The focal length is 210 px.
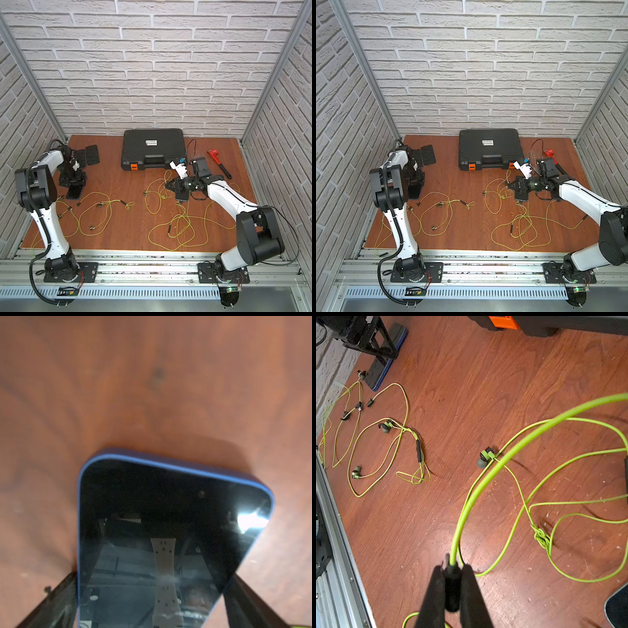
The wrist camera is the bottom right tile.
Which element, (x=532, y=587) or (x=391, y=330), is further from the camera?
(x=391, y=330)

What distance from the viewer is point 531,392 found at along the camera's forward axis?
0.245 meters

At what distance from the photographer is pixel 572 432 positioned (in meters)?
0.214

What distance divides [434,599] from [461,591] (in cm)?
1.1

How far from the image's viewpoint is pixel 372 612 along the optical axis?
1.043 ft

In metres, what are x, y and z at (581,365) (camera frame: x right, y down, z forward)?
(0.110, -0.102, 0.221)

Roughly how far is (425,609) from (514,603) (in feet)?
0.557

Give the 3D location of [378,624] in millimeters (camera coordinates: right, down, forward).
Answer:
(-133, 199, 306)

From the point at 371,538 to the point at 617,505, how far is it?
34.0cm

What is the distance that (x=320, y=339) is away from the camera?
0.518 metres

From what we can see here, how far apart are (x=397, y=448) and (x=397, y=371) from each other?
16.5 cm

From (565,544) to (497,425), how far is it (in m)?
0.137

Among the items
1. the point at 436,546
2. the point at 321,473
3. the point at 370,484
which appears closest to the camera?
the point at 436,546

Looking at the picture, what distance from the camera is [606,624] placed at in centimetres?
17.8

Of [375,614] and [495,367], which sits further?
[375,614]

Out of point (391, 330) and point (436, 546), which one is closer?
point (436, 546)

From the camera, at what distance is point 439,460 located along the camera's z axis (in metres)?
0.303

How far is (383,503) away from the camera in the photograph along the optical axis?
35.4 cm

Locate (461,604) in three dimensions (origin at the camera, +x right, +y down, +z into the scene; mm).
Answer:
(-4, 41, 76)

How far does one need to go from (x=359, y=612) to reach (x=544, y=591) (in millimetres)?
291

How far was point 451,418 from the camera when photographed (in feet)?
1.006

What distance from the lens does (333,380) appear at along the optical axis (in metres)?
0.585

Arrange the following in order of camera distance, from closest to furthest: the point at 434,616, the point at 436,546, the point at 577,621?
the point at 434,616 < the point at 577,621 < the point at 436,546
